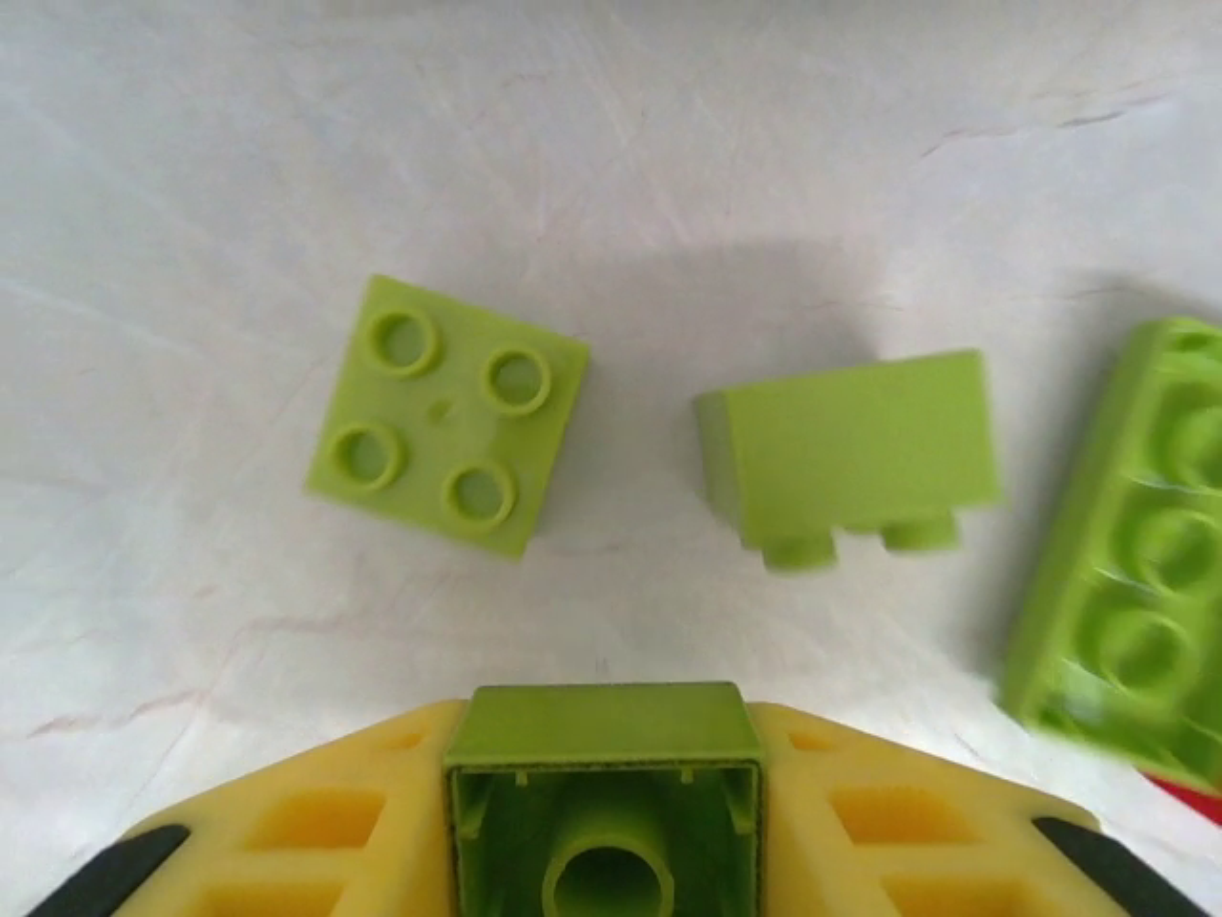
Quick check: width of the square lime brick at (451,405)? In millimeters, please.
31mm
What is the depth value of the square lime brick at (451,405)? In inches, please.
4.0in
